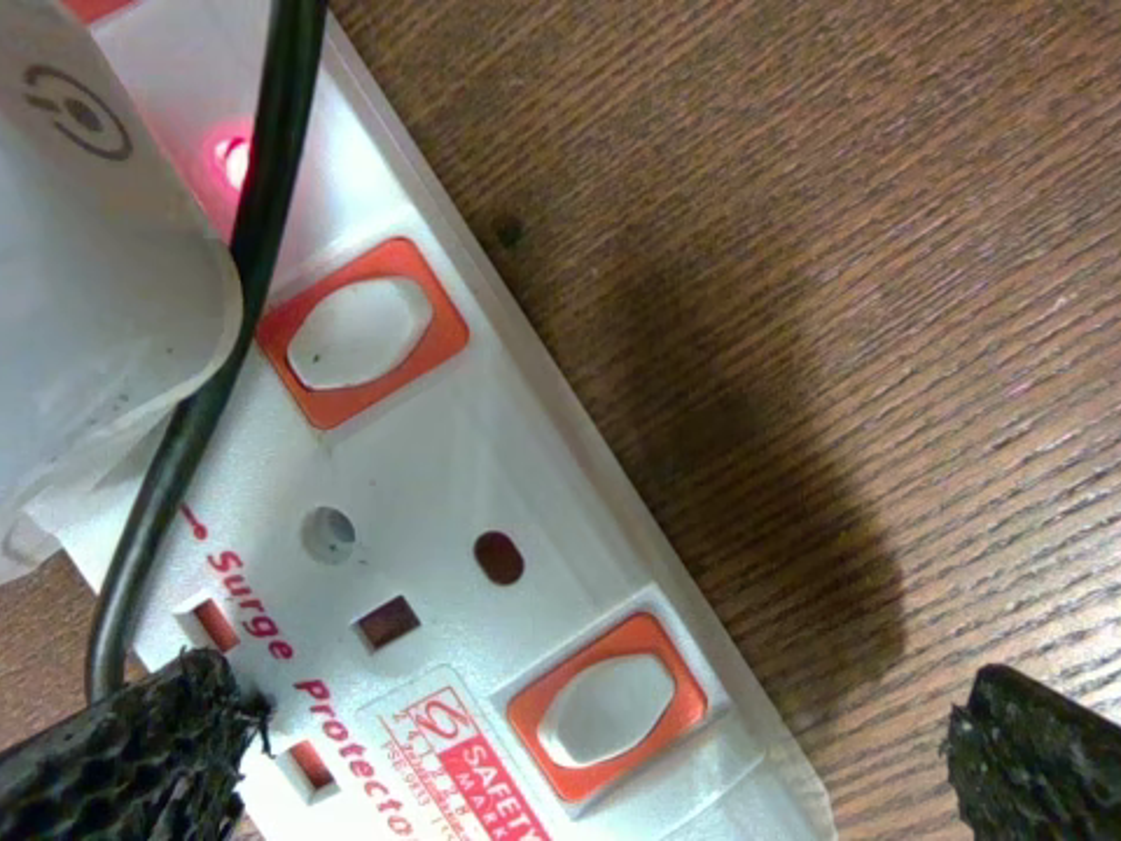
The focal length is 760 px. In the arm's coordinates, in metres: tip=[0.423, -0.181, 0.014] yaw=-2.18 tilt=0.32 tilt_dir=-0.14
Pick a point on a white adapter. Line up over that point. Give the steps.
White adapter: pixel (8, 258)
Going straight down, the gripper lands at: (605, 696)
Gap right in the picture ≈ -0.041 m
Gap up in the picture ≈ 0.052 m
Picture right, in the arm's axes = (cos(yaw), sin(yaw)) = (cos(-2.18), sin(-2.18)) = (-0.572, -0.820)
Picture up, in the arm's axes = (-sin(yaw), cos(yaw)) = (0.820, -0.572)
Move = gap right × picture right + gap up × picture up = -0.041 × (-0.572, -0.820) + 0.052 × (0.820, -0.572) = (0.066, 0.004) m
Target = tip + move = (0.423, -0.181) + (0.066, 0.004) = (0.489, -0.177) m
Length of the move = √(0.066² + 0.004²) = 0.066 m
Lined up to begin with (within 0.02 m)? 0.066 ≥ 0.02, so no
